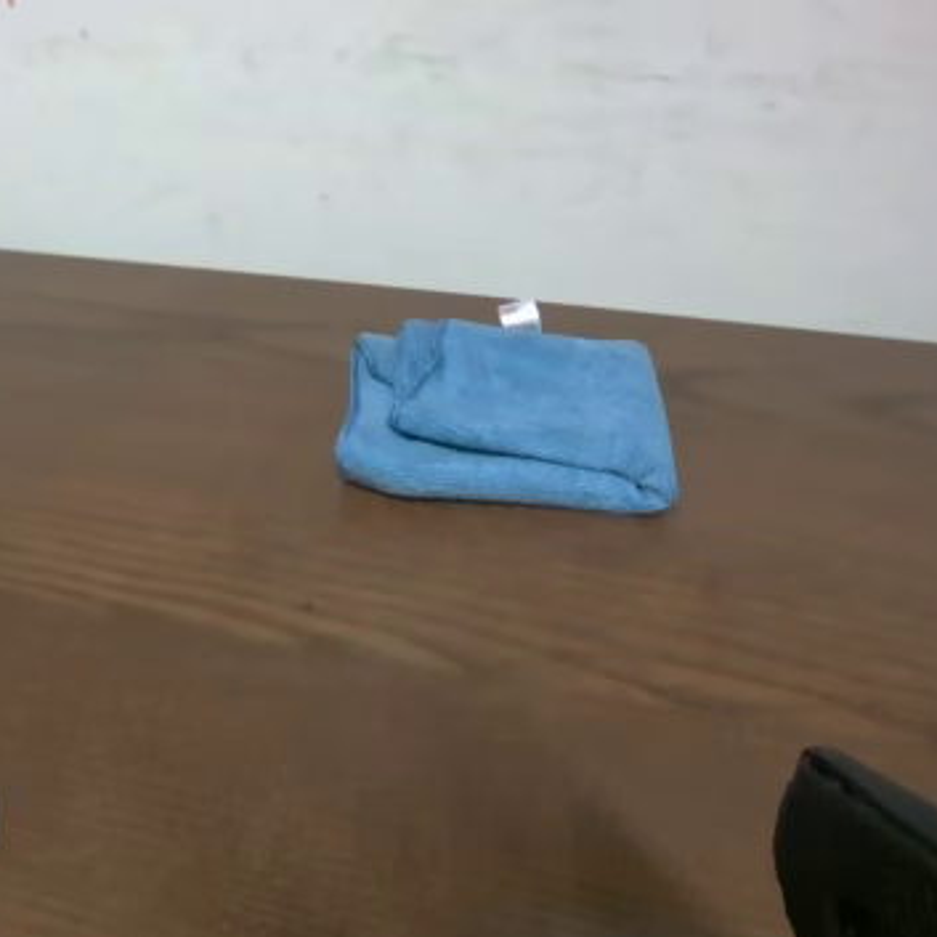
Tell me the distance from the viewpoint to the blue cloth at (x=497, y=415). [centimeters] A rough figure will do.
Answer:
It's about 42 cm away.
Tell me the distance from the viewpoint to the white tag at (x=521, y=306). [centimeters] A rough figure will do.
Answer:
It's about 58 cm away.
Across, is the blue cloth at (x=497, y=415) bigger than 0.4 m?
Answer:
No.
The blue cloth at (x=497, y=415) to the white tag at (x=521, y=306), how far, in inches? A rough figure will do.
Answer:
Estimated: 8 in.
